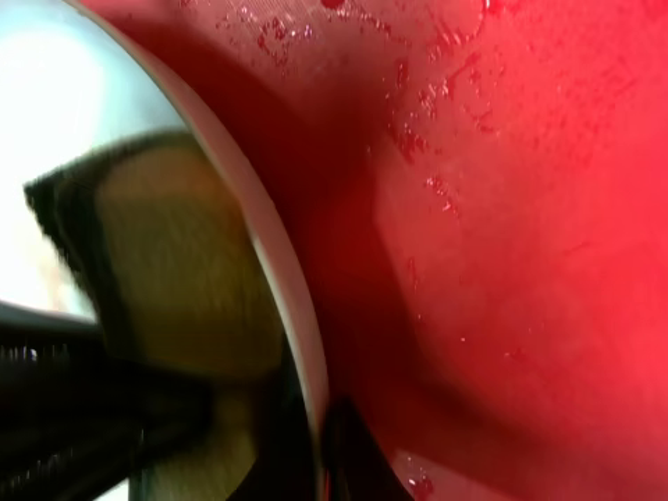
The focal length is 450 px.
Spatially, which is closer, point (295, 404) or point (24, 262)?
point (295, 404)

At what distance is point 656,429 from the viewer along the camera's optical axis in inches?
2.80

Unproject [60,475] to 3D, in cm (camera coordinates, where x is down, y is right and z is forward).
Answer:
(4.0, -4.9, 7.9)

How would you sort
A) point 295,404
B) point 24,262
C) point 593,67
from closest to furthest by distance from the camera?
point 593,67 < point 295,404 < point 24,262

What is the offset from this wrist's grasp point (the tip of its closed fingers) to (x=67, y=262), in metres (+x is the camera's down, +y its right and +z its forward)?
(-0.031, -0.078, 0.040)

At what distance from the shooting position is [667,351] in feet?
0.223

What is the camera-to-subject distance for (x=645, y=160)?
0.064m

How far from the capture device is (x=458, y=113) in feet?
0.243

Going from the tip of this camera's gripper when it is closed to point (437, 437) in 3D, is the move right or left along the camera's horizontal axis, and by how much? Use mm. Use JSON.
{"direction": "right", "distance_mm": 23}

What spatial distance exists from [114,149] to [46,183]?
3.4cm

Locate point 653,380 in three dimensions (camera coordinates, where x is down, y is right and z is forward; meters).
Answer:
(0.020, 0.049, 0.070)

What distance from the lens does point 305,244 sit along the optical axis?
0.095 m

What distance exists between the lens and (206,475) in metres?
0.094

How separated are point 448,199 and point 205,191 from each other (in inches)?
1.84

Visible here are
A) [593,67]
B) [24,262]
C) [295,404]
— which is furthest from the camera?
[24,262]

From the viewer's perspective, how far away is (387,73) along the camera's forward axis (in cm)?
7.8

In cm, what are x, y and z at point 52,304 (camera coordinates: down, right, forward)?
(1.7, -8.9, 14.0)

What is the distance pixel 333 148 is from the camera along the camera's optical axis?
0.086 metres

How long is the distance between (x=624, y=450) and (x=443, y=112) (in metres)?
0.063

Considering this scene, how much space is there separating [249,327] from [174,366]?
0.058ft

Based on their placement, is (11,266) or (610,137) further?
(11,266)

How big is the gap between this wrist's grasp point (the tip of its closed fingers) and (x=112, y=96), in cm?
9.0

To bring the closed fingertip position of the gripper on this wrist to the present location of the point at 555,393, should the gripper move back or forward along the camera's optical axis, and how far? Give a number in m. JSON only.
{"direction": "back", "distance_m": 0.018}

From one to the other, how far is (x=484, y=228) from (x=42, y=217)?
0.412 ft

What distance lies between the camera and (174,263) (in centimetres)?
9.0

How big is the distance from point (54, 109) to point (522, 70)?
118 millimetres
